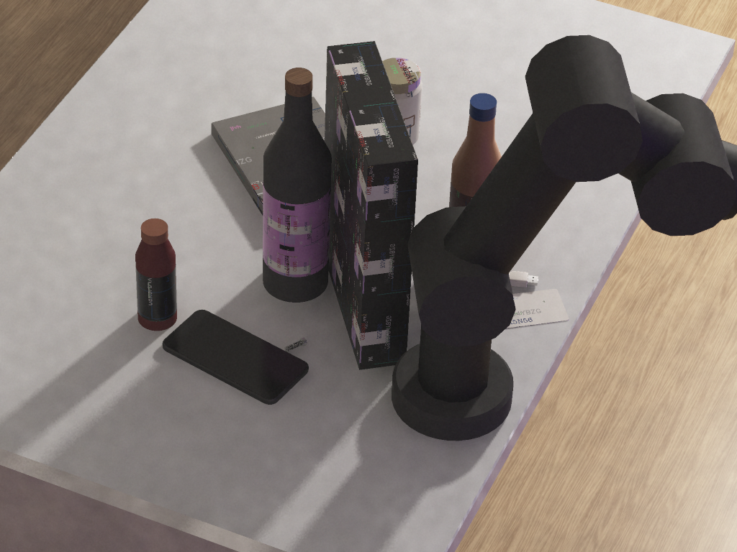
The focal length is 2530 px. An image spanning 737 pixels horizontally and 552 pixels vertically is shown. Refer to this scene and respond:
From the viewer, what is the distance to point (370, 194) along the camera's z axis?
2.659 m

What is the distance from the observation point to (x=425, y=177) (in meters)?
3.083

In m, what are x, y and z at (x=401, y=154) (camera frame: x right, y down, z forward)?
(0.034, -0.127, 2.645)

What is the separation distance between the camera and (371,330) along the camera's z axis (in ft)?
9.173

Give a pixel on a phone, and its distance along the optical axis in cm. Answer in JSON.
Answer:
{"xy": [235, 356], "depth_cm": 283.3}

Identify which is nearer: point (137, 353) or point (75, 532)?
point (75, 532)

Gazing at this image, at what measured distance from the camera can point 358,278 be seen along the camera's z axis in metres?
2.769

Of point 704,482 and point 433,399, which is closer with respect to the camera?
point 433,399

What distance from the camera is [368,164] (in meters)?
2.632

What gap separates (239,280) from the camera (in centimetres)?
293.7

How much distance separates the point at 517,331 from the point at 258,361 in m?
0.302

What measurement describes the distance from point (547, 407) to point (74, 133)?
1075mm

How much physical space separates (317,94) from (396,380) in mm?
552

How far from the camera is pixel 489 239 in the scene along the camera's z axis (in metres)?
2.600

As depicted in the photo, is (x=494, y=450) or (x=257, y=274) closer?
(x=494, y=450)

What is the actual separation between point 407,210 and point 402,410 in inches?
9.01

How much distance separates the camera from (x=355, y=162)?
8.855ft

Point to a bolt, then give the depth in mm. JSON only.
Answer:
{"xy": [296, 344], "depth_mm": 2853}

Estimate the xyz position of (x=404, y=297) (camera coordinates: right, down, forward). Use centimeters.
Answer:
(4.0, 2.4, 277.3)
